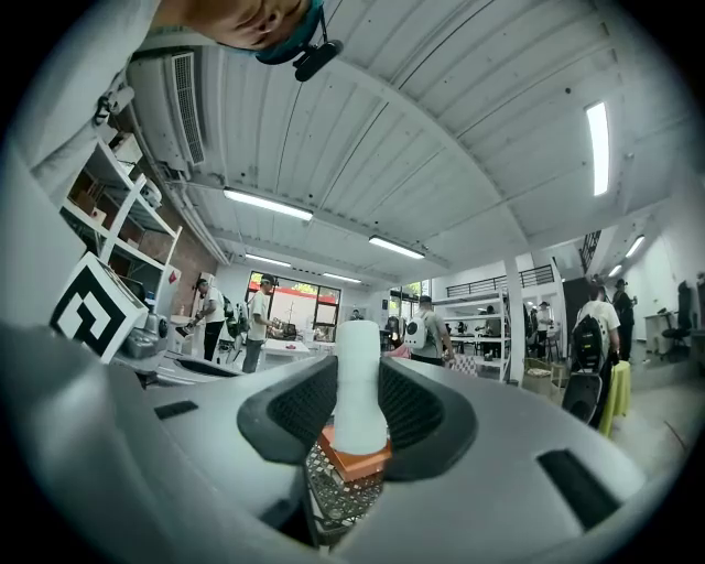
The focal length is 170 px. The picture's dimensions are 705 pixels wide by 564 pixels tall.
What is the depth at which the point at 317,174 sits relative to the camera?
1.922m

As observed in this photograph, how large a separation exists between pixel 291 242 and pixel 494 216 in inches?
165.06

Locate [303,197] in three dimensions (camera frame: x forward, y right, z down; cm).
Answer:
(236.9, -81.9, -124.0)

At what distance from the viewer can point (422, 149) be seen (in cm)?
141.6

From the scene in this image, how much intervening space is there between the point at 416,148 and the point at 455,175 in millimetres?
612

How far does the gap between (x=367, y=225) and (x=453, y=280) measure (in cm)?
582.7

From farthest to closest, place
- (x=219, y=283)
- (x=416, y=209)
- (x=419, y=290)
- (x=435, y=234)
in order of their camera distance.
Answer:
(x=419, y=290) > (x=219, y=283) > (x=435, y=234) > (x=416, y=209)

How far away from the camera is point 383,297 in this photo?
610.5cm

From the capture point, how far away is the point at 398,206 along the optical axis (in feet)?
7.706

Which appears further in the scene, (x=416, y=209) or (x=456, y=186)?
(x=416, y=209)

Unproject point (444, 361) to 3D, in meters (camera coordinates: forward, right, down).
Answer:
(2.061, 1.251, 1.197)

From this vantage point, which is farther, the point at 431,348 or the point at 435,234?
the point at 435,234

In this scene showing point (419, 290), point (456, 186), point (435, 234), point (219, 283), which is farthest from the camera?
point (419, 290)

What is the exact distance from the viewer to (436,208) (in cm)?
225.3

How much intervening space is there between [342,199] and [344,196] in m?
0.079

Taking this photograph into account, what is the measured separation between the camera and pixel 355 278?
526.8cm

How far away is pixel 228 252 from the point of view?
15.132 feet

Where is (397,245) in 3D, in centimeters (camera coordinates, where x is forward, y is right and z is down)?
(274.8, 68.9, -55.5)

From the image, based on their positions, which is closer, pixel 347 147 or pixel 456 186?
pixel 347 147

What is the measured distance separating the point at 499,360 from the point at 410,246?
280.1cm

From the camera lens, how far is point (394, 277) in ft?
17.807

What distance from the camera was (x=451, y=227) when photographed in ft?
8.605

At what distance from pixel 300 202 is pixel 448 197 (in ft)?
7.302
